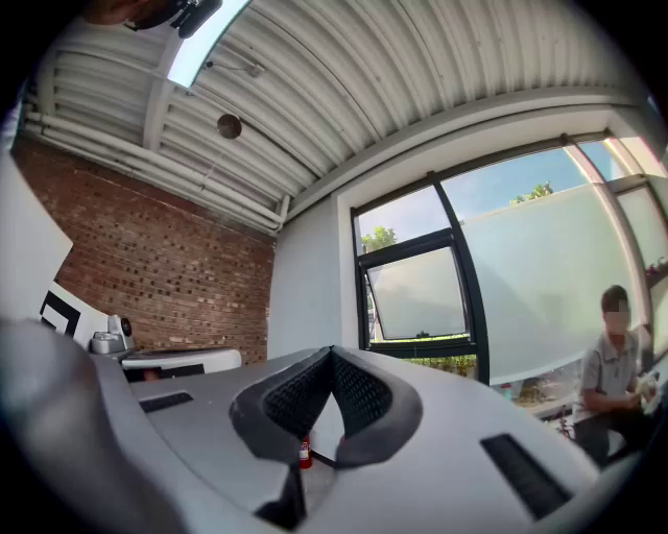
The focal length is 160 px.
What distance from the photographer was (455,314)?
1151 millimetres

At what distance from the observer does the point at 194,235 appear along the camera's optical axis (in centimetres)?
133.7

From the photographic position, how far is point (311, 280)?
59.61 inches

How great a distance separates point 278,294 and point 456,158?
2.380m

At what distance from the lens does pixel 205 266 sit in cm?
138.6

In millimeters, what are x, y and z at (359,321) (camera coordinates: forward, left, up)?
(1354, -233, -467)

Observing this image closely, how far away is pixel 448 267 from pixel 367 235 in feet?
2.825

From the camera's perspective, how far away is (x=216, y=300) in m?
1.415

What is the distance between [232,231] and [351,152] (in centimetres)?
161.7

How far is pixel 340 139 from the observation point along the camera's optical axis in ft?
4.171

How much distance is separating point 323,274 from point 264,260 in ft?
3.269

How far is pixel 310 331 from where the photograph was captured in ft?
4.467

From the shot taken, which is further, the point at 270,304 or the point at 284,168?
the point at 270,304

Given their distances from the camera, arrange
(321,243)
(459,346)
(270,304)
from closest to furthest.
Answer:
(459,346) < (321,243) < (270,304)

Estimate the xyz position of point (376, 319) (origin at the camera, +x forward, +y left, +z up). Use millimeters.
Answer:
(1535, -436, -512)

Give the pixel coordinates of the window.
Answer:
(418, 294)

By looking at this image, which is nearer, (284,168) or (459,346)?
(459,346)

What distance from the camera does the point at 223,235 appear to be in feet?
5.276
